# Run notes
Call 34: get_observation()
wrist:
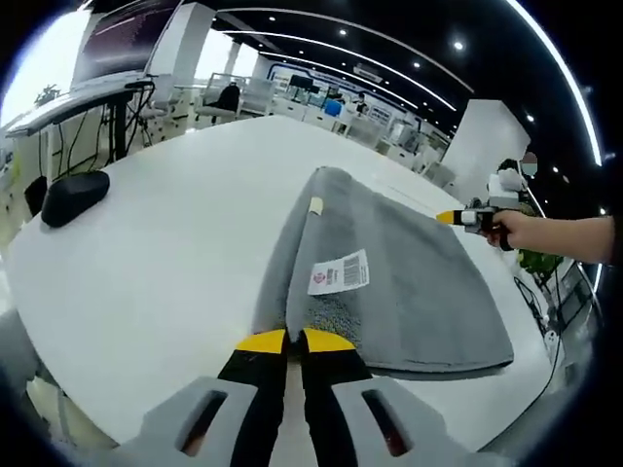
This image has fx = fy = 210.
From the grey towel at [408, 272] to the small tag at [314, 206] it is 13.5 cm.
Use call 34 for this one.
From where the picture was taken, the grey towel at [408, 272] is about 20.7 cm away.
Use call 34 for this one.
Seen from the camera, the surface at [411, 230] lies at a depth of 28.8 cm.
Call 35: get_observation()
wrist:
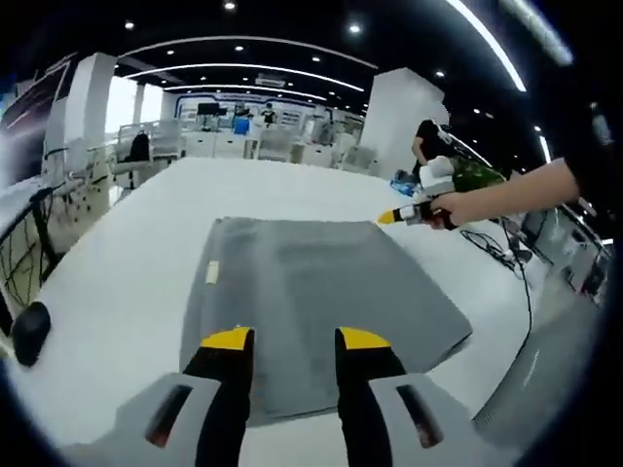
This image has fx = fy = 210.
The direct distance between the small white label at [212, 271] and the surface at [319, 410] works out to 21.4 cm.
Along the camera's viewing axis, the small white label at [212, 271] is 26.0 cm out.
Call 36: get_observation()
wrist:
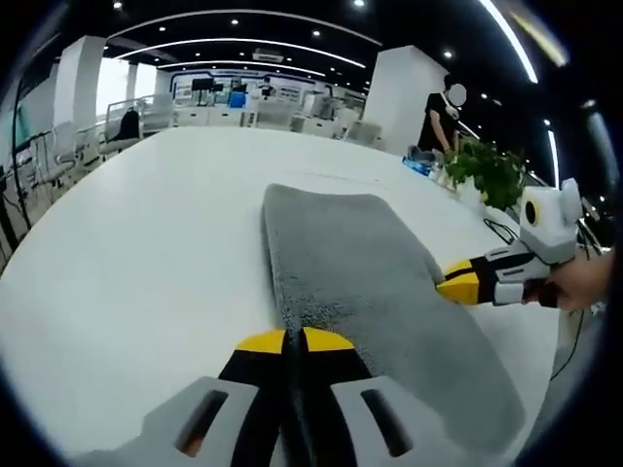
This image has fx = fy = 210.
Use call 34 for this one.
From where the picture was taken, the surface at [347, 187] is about 32.1 cm away.
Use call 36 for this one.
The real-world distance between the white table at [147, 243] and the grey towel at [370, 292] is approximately 21.3 cm.
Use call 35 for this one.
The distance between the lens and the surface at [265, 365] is 16.3 cm.
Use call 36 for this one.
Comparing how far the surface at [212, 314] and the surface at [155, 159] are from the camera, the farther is the surface at [155, 159].
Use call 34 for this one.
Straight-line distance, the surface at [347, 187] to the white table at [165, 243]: 26.9 cm.
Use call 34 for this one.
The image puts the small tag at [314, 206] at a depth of 24.2 cm.
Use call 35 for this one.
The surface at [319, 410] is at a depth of 12.9 cm.
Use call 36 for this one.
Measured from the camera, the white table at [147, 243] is 16.5 cm away.
